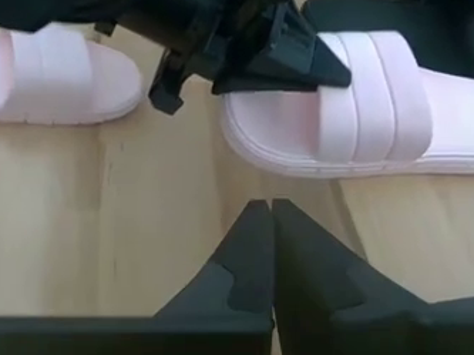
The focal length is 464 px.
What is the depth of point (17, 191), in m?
0.39
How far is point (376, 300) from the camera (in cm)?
6.2
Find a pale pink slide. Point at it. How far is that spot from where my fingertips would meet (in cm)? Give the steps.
Where the fingertips would meet: at (272, 215), depth ≈ 10.9 cm
Pale pink slide: at (389, 112), depth ≈ 28.4 cm
Forward = object depth − fingertip depth = 28.4 − 10.9 = 17.5 cm
Right of the fingertips ≈ 8.9 cm
Down from the fingertips ≈ -3.3 cm
Distance = √(forward² + right² + down²) = √(17.5² + 8.9² + (-3.3)²) = 19.9 cm
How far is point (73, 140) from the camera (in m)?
0.44
